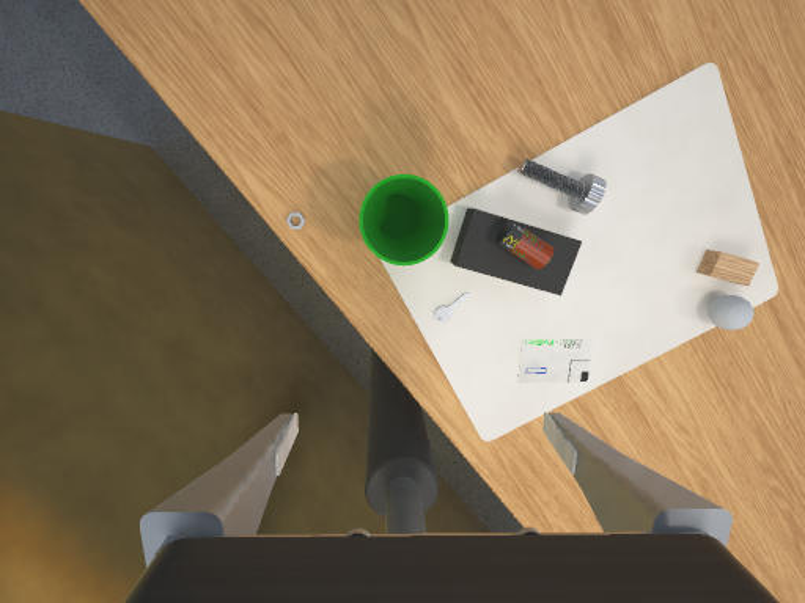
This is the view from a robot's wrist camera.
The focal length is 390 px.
Operator question: how far should I jog the arm left/right and up/down to center on the cup located at (403, 220)?
a) 0.0 inches to the left and 2.6 inches up
b) 0.0 inches to the left and 2.6 inches down
=> a)
Operator question: how far should I jog the arm left/right and up/down to center on the bolt located at (579, 192)?
a) 6.9 inches to the right and 3.6 inches down
b) 6.9 inches to the left and 3.6 inches down
c) 6.9 inches to the left and 3.6 inches up
d) 6.9 inches to the right and 3.6 inches up
=> d)
Operator question: how far should I jog the arm left/right and up/down to center on the nut located at (290, 220)?
a) 4.6 inches to the left and 2.6 inches up
b) 4.6 inches to the right and 2.6 inches up
c) 4.6 inches to the left and 2.6 inches down
d) 4.6 inches to the right and 2.6 inches down
=> a)
Operator question: how far should I jog the arm left/right and up/down to center on the battery located at (524, 245)?
a) 4.4 inches to the right and 1.7 inches up
b) 4.4 inches to the left and 1.7 inches up
c) 4.4 inches to the right and 1.7 inches down
d) 4.4 inches to the left and 1.7 inches down
=> a)
